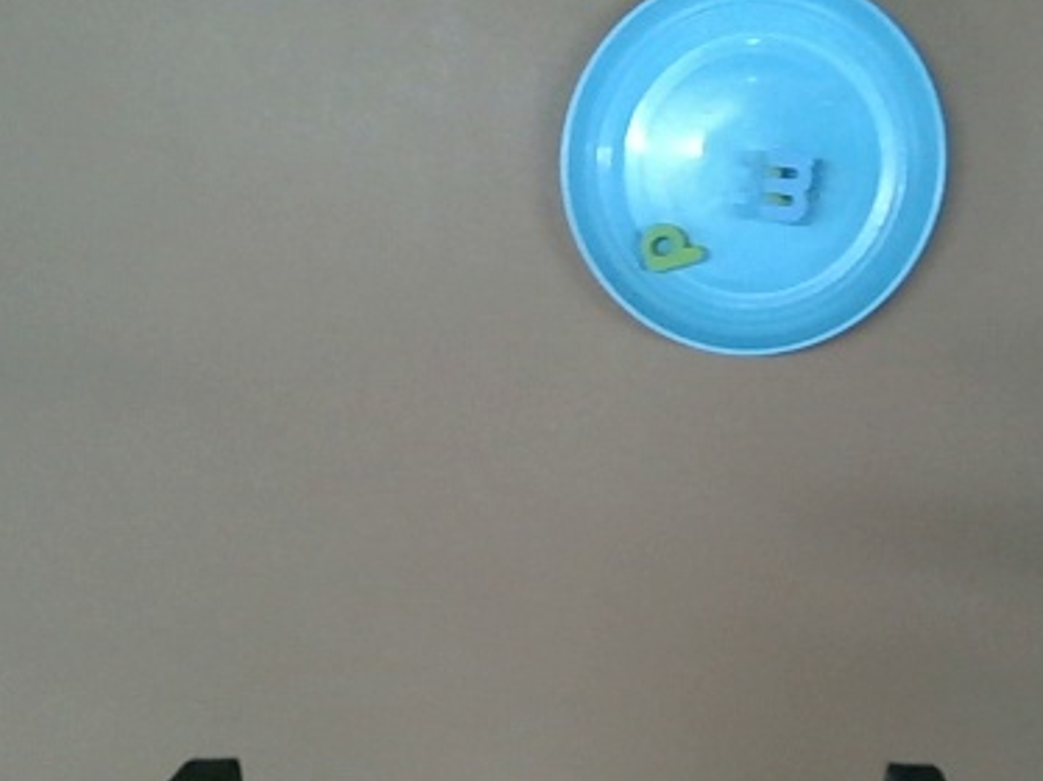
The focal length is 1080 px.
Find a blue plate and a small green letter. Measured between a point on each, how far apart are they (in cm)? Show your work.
Blue plate: pixel (857, 54), depth ≈ 56.2 cm
Small green letter: pixel (673, 246), depth ≈ 59.4 cm
Gap in the image plane ≈ 13.5 cm
Depth gap = 59.4 - 56.2 = 3.2 cm
Total distance = √(gap in the image plane² + depth gap²) = √(13.5² + 3.2²) = 13.9 cm
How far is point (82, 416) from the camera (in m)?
0.668
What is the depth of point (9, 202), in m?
0.647
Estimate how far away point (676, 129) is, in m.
0.586
